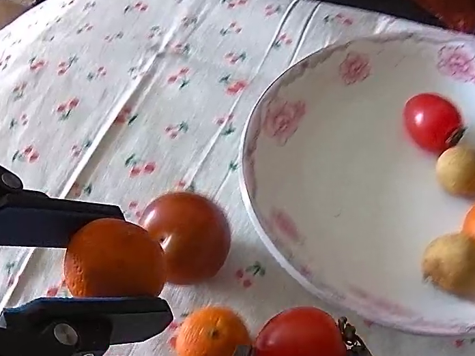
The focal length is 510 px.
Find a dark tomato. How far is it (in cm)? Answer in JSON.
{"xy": [186, 236], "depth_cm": 20.7}
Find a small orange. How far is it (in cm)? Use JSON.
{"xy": [211, 339], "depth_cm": 19.5}
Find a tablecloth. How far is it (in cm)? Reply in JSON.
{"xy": [111, 82], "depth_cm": 30.6}
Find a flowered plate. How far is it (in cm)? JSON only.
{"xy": [304, 191], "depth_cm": 24.6}
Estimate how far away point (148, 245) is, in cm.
16.1
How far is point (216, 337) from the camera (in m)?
0.195
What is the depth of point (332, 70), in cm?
27.1
